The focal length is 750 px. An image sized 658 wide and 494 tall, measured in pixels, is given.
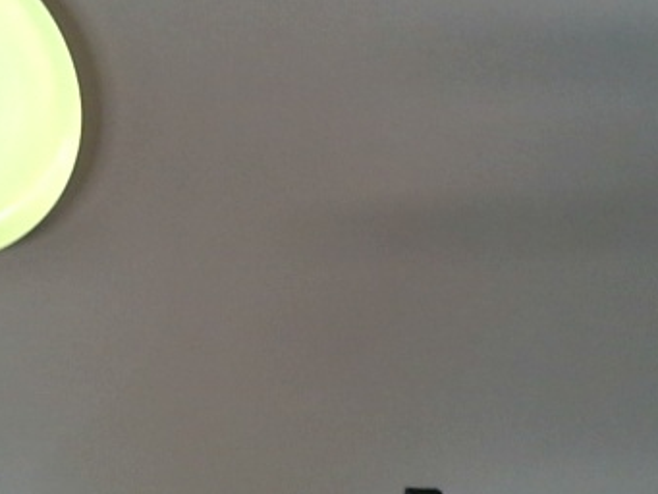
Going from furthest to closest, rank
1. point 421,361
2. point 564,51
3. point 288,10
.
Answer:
point 421,361, point 564,51, point 288,10

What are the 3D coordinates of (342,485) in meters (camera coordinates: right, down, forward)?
(0.008, 0.166, 0.527)

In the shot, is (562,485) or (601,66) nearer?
(601,66)

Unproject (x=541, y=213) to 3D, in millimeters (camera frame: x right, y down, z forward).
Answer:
(123, -20, 456)

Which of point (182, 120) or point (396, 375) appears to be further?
point (396, 375)

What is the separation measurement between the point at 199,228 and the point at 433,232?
13.8cm

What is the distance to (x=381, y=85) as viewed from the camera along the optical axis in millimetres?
411

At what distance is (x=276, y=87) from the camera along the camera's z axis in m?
0.404

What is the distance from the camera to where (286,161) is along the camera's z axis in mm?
423

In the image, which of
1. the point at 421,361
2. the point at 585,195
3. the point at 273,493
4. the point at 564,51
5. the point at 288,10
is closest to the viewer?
the point at 288,10

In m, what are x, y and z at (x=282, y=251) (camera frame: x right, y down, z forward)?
(-0.029, 0.003, 0.446)

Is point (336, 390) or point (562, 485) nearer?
point (336, 390)

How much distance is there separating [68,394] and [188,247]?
0.133 meters

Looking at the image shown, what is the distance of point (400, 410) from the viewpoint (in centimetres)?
50.5

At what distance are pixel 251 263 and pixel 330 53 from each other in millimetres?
131

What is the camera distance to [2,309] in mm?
440

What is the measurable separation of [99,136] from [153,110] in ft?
0.111

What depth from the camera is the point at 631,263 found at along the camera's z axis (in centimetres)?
47.7

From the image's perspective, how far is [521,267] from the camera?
470 millimetres

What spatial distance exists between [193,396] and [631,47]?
0.330 metres

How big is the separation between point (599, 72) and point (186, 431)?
1.092 ft

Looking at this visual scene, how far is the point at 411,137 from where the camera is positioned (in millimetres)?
426

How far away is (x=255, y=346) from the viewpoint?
18.56 inches
